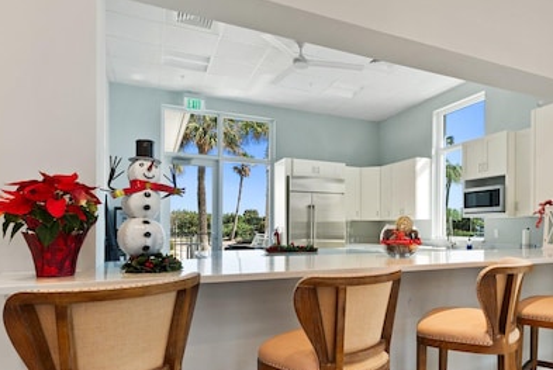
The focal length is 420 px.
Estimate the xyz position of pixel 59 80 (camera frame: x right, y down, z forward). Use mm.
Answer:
(-815, -388, 1826)

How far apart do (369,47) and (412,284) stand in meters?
1.42

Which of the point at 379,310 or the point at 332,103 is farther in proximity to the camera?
the point at 332,103

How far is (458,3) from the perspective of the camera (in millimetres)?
2484

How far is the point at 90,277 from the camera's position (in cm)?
149

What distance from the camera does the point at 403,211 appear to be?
6.02 metres

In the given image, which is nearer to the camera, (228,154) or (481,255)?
(481,255)

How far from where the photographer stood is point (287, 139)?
6.80 metres

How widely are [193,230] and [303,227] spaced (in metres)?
1.58

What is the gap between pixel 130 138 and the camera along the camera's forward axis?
603cm

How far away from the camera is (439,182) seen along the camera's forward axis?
19.1 ft

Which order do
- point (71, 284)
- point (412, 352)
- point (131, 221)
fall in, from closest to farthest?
point (71, 284) → point (131, 221) → point (412, 352)

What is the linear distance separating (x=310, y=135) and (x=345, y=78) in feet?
5.52

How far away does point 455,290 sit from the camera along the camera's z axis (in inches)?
96.7

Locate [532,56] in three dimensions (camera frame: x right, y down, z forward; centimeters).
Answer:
(171, -86, 267)

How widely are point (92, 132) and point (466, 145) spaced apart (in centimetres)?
401

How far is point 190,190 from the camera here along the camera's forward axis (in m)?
6.33

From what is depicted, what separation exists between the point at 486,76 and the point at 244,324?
227cm

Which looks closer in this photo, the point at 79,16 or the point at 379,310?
the point at 379,310

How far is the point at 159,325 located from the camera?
1.22 meters

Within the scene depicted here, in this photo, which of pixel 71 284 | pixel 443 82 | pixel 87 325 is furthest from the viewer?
pixel 443 82

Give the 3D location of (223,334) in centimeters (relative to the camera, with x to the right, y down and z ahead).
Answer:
(-24, 70, 195)

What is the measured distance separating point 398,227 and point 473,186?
2493mm
